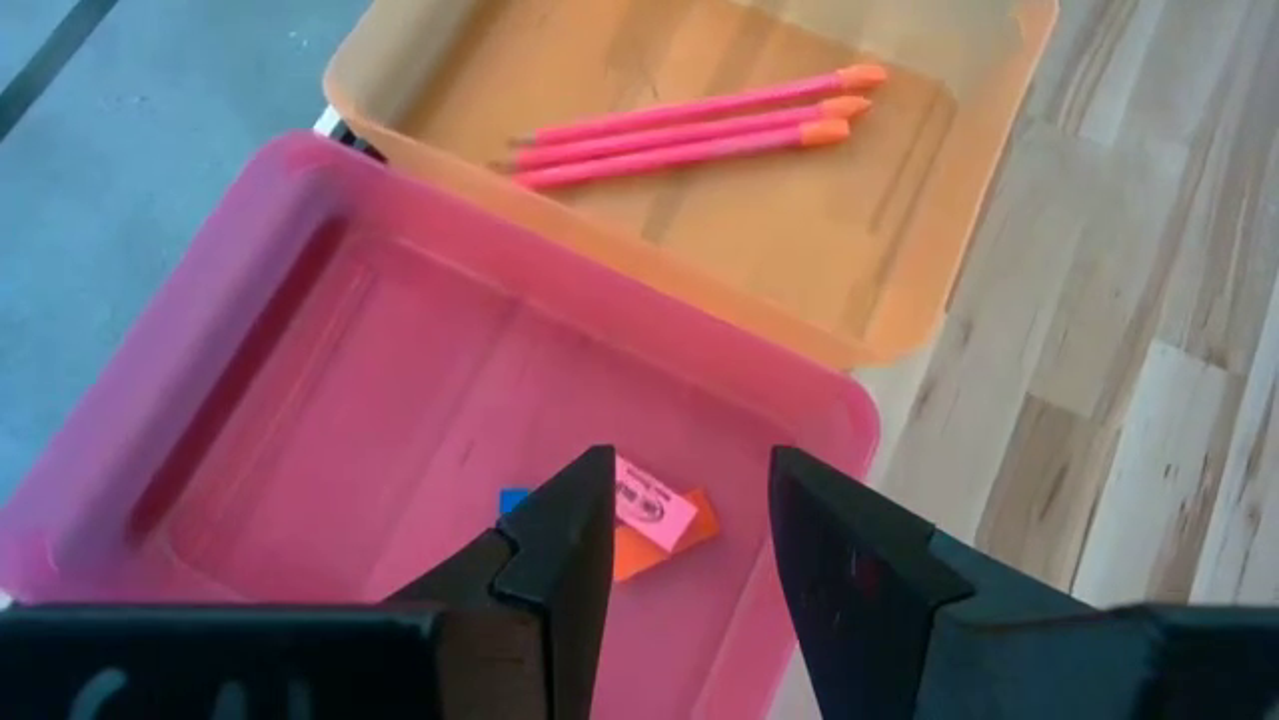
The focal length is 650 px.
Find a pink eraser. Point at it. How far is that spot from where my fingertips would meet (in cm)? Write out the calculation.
Where the fingertips would meet: at (703, 479), depth ≈ 11.0 cm
Pink eraser: at (654, 511), depth ≈ 25.9 cm
Forward = object depth - fingertip depth = 25.9 - 11.0 = 14.9 cm
Right of the fingertips ≈ -0.6 cm
Down from the fingertips ≈ 3.9 cm
Distance = √(forward² + right² + down²) = √(14.9² + (-0.6)² + 3.9²) = 15.4 cm
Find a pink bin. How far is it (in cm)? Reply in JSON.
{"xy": [384, 357], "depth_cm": 29.3}
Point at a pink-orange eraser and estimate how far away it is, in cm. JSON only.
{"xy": [636, 553], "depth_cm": 26.1}
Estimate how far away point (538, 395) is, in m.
0.288
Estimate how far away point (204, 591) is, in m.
0.267
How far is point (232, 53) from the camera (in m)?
1.309
